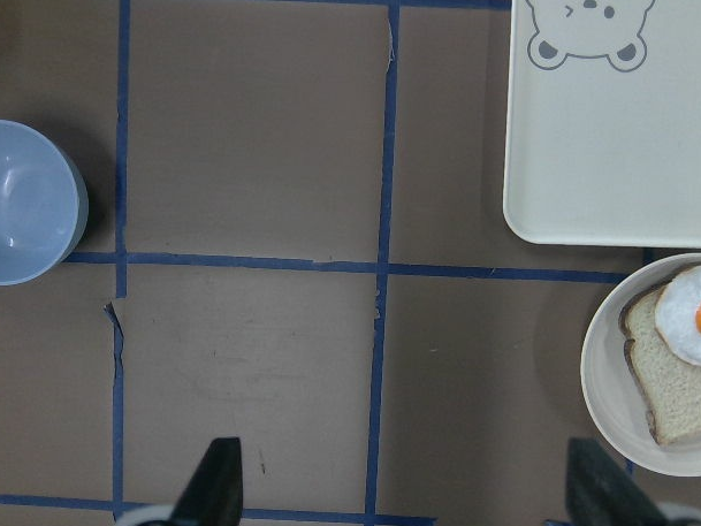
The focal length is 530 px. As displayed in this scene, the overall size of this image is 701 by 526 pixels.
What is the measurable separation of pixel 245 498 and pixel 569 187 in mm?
419

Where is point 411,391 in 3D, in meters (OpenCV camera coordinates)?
(0.057, 0.121, 0.499)

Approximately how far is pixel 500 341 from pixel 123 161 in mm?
384

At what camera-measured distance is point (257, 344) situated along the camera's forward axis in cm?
50.0

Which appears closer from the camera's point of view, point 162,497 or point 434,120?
point 434,120

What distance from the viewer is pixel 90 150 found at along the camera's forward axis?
1.616 ft

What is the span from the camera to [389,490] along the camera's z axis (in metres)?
0.506

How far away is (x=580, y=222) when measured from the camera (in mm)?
480

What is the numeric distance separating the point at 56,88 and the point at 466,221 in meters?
0.394

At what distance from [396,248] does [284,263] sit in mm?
104

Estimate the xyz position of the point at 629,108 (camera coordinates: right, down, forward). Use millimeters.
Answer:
(249, -138, 472)

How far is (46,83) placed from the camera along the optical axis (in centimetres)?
48.9

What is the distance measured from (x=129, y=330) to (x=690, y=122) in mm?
546

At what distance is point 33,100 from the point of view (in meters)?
0.491

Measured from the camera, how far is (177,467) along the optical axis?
51.1 centimetres

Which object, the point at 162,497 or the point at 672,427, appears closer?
the point at 672,427

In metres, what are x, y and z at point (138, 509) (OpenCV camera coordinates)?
(-0.203, 0.237, 0.516)

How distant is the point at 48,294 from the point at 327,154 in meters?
0.291

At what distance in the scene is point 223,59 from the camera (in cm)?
48.3

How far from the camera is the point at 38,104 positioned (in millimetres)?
491

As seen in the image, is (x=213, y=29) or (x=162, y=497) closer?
(x=213, y=29)
